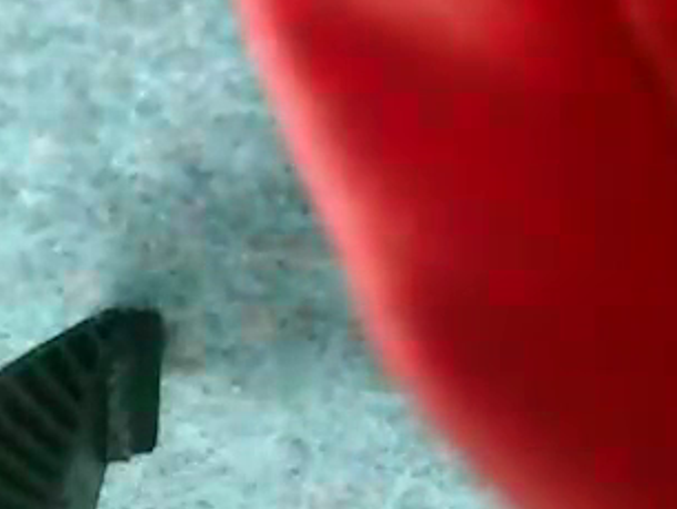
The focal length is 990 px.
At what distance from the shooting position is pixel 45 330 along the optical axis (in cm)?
10.8

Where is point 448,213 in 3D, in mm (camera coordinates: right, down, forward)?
(8, -3, 79)

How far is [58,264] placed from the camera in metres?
0.099

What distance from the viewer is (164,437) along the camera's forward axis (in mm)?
121

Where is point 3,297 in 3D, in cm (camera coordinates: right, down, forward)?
(-3.6, 0.5, 10.4)

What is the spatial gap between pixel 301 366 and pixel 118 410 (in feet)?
0.065

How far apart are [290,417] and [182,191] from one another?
3.6 centimetres

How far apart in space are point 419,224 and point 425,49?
1.4 centimetres

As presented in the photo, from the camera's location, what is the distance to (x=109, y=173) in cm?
8.9

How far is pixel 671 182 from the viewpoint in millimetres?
79

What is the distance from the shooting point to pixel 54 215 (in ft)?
0.309

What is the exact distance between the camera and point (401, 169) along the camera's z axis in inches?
3.04

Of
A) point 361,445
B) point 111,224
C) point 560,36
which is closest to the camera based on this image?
point 560,36

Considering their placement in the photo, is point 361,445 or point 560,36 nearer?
point 560,36

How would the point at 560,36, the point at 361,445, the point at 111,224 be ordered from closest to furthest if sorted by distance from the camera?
the point at 560,36, the point at 111,224, the point at 361,445

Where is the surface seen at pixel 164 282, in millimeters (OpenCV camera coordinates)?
(-17, 3, 100)

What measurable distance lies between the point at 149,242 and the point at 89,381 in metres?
0.015

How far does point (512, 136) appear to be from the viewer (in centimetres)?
7.6

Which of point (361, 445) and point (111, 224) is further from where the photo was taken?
point (361, 445)

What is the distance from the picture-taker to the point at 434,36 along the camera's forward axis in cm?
7.2

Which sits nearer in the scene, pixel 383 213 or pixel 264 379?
pixel 383 213
